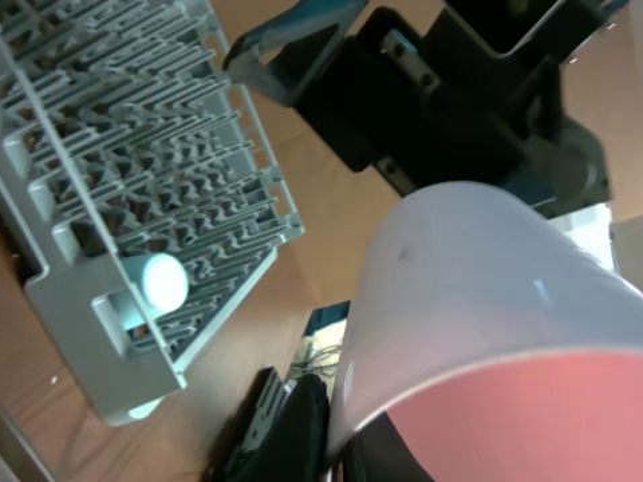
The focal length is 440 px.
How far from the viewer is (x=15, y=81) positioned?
33.6 centimetres

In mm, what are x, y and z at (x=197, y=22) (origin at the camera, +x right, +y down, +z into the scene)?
(-212, -376, 746)

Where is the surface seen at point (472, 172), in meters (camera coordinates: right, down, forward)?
(0.069, -0.032, 0.198)

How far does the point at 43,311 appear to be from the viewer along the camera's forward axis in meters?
0.39

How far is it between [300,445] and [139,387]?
0.39 m

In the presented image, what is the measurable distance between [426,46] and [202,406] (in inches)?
20.44

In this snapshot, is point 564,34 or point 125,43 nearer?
point 564,34

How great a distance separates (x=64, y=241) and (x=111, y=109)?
26.0 centimetres

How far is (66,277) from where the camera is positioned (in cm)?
37.4

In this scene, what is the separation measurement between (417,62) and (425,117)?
0.080 feet

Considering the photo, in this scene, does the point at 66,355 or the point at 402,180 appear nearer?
the point at 402,180

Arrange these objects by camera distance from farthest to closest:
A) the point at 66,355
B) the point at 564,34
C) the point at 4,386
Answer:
the point at 66,355, the point at 4,386, the point at 564,34

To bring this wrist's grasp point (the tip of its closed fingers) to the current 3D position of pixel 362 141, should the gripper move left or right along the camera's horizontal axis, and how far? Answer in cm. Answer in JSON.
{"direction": "right", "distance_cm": 2.0}

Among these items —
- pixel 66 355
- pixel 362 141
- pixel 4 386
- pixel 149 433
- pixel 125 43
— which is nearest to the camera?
pixel 362 141

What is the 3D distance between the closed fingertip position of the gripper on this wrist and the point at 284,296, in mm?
828

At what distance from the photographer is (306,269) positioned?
1.06 m

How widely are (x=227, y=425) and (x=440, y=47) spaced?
1.840 feet

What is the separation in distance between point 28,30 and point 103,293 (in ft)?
1.06

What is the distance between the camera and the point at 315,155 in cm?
96.0

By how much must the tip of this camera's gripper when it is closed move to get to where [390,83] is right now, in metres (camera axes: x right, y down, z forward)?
(0.032, -0.108, 0.109)

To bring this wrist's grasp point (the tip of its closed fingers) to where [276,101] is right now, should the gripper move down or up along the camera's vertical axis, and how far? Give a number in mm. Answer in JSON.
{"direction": "up", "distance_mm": 102}

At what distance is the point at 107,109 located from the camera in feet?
1.82

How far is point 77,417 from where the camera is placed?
398 mm

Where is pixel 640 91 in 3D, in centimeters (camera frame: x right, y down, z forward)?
(59.8, -28.0, 80.0)

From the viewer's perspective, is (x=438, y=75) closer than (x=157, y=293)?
Yes

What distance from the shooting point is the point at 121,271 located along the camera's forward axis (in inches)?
14.45

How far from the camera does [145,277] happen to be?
396 mm
